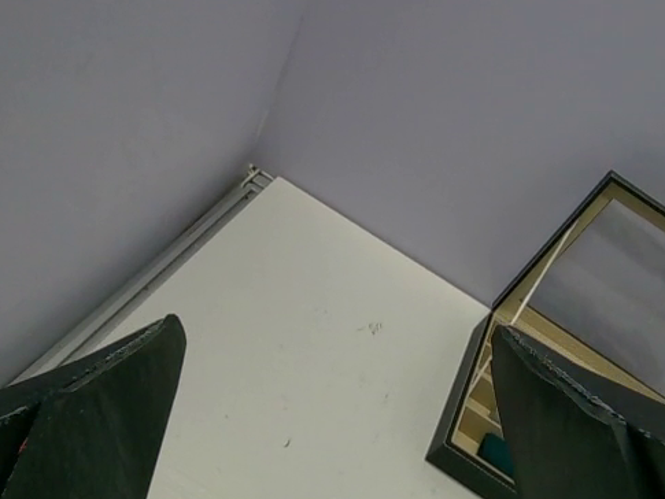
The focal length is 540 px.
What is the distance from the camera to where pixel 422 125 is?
72.9 cm

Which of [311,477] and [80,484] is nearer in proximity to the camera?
[80,484]

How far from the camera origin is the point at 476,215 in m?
0.769

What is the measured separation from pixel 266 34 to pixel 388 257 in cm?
36.2

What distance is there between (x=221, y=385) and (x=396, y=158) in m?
0.399

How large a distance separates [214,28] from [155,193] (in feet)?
0.621

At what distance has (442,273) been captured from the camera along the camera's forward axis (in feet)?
2.768

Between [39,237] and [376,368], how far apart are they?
1.320 feet

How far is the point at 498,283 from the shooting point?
812 millimetres

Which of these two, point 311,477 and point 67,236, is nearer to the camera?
point 67,236

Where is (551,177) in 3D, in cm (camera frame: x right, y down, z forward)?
(28.9, -9.5, 69.7)

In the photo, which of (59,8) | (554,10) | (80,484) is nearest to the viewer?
(80,484)

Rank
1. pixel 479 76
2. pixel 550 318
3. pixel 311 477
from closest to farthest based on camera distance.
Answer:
1. pixel 311 477
2. pixel 479 76
3. pixel 550 318

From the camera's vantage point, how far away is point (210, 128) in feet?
2.111

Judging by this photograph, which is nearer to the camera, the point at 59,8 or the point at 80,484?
the point at 80,484

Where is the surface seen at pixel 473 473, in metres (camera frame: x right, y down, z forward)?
(0.159, 0.252, 0.584)

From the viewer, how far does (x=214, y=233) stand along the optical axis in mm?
738

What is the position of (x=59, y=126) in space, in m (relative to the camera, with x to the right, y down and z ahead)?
(-0.194, -0.087, 0.392)

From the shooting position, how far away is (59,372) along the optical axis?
0.105 m

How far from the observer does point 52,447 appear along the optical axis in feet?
0.289

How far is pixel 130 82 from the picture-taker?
0.442m

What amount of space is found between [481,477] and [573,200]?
1.229 ft
